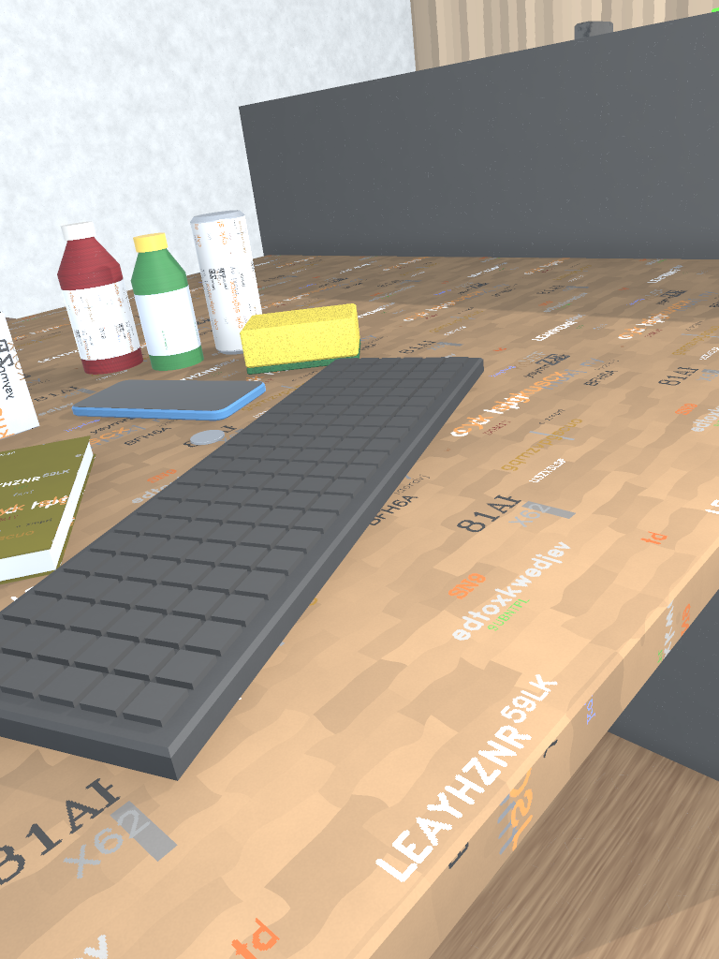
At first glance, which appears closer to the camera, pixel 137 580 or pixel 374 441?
pixel 137 580

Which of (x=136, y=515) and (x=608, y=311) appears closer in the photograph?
(x=136, y=515)

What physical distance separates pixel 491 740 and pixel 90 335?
2.045ft

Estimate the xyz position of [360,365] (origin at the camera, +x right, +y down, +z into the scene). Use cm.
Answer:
(0.1, -9.2, 60.6)

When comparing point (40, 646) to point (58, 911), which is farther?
point (40, 646)

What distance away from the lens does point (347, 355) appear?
2.214 feet

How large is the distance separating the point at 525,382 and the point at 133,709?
40.5 centimetres

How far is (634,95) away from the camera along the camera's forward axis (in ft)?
2.91

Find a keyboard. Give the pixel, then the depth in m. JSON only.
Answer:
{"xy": [215, 568], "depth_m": 0.337}

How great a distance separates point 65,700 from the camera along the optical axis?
0.873 feet

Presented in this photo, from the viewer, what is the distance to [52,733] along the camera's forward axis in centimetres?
26.0

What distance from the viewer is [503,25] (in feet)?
12.35

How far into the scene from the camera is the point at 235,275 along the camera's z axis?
0.73 meters

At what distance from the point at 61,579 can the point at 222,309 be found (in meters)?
0.45

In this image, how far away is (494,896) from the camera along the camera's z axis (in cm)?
106.0

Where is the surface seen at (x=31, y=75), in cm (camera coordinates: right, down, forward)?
(-121.6, -149.8, 277.2)

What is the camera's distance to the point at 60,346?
0.90 m

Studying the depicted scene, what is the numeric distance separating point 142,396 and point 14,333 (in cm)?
49.1
